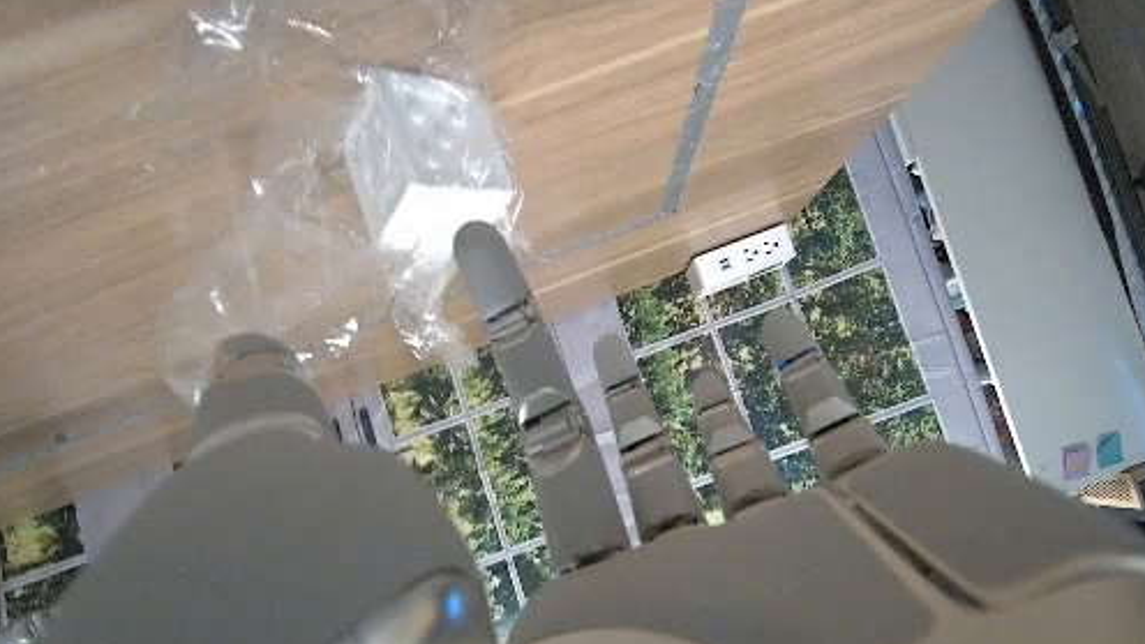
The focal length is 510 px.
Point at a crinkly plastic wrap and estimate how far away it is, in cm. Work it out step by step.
Location: (326, 111)
Opposite edges: (196, 187), (512, 172)
Size in the image = sqrt((512 - 196)**2 + (187 - 172)**2) = 316 px
Physical size ~ 15.3 cm
Depth = focal length * physical size / size in the image = 510 * 15.3 / 316 = 24.7 cm
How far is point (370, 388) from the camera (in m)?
0.77
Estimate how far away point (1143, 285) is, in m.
1.40
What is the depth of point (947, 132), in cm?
149.0
